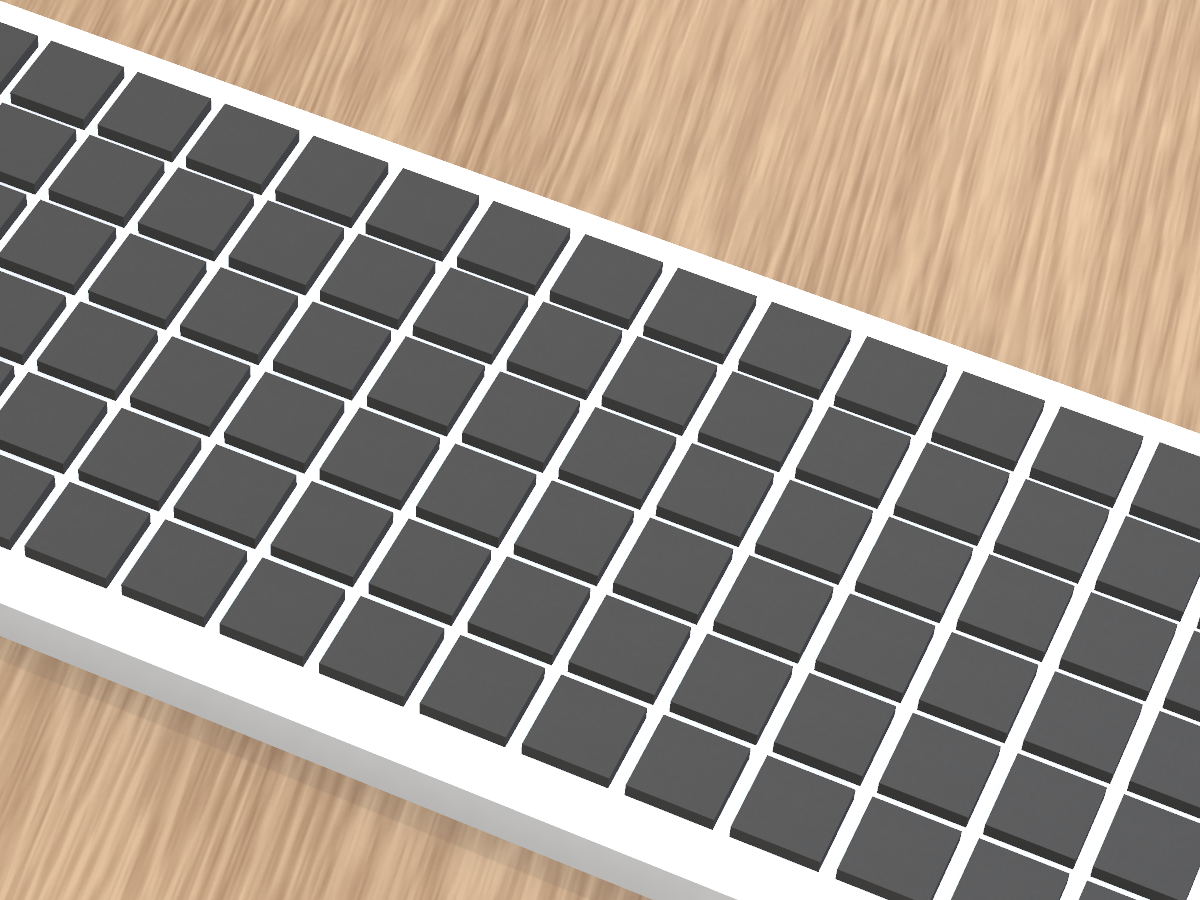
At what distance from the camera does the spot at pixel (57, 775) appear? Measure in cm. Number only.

63.0

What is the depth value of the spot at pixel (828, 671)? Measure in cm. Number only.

63.4

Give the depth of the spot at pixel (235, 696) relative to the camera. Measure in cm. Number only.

62.8

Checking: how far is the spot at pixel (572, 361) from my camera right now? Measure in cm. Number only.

67.3

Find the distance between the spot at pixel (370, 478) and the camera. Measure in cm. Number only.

65.4

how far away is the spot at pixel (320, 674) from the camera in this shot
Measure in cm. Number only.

63.0

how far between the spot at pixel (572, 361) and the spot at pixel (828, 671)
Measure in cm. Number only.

8.0

